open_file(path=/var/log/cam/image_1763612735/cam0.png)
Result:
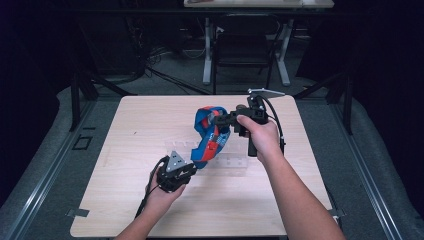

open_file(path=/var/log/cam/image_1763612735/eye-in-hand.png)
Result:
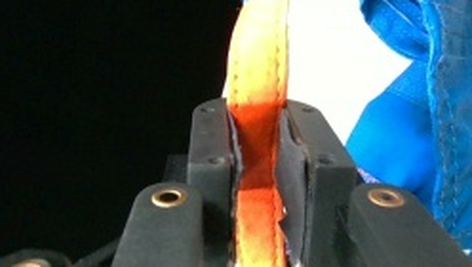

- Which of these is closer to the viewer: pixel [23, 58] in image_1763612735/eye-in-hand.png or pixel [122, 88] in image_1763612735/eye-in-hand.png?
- Pixel [23, 58] in image_1763612735/eye-in-hand.png
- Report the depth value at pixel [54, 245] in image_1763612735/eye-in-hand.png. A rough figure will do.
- 1.20 m
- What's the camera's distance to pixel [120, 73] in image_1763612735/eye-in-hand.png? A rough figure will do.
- 1.16 m
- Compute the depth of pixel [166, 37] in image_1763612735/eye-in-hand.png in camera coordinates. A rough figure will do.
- 1.20 m
